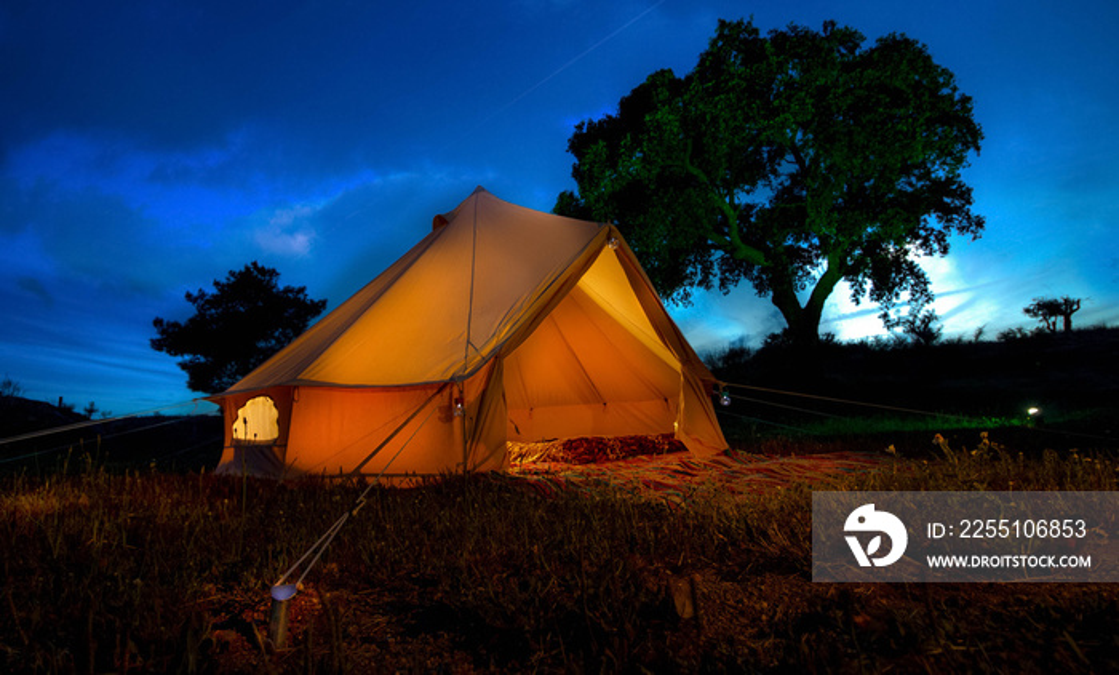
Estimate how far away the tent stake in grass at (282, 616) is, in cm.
170.0
